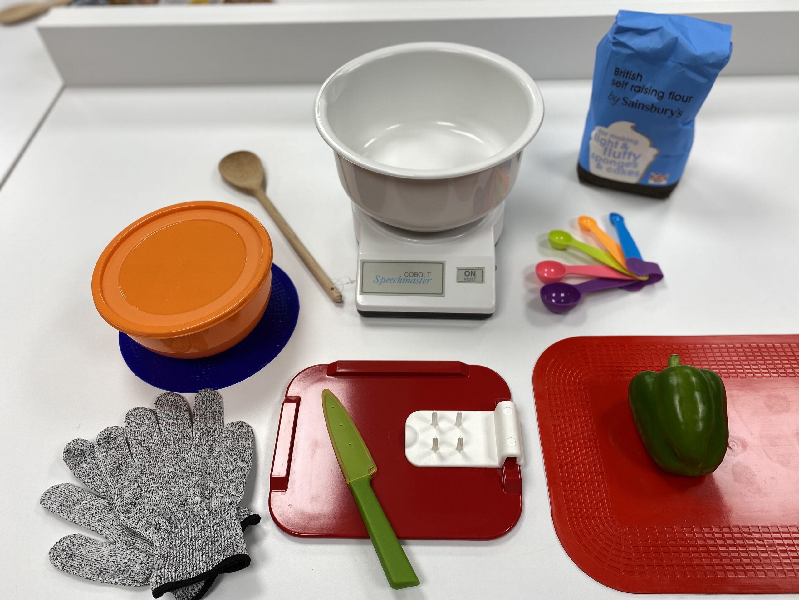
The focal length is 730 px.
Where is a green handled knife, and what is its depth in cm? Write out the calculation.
Position in the image: (364, 492)
Endpoints: (325, 390), (404, 586)
Apparent size = sqrt((404 - 325)^2 + (586 - 390)^2) = 211 px
Physical size: about 18.5 cm
Distance from the camera = focal length * physical size / apparent size = 730 * 18.5 / 211 = 64.0 cm
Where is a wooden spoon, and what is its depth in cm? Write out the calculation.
Position in the image: (254, 186)
Endpoints: (230, 155), (340, 301)
Apparent size = sqrt((340 - 230)^2 + (301 - 155)^2) = 183 px
Physical size: about 22.2 cm
Distance from the camera = focal length * physical size / apparent size = 730 * 22.2 / 183 = 88.6 cm
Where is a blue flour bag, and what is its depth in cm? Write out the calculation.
Position in the image: (649, 98)
Endpoints: (614, 186), (682, 17)
Apparent size = sqrt((682 - 614)^2 + (186 - 17)^2) = 182 px
Physical size: about 19.1 cm
Distance from the camera = focal length * physical size / apparent size = 730 * 19.1 / 182 = 76.6 cm
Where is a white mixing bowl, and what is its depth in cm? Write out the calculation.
Position in the image: (429, 132)
Endpoints: (324, 137), (539, 124)
Apparent size = sqrt((539 - 324)^2 + (137 - 124)^2) = 215 px
Physical size: about 22.7 cm
Distance from the camera = focal length * physical size / apparent size = 730 * 22.7 / 215 = 77.1 cm
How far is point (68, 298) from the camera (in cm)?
79.4
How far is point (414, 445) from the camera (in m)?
0.667
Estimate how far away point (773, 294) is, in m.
0.773
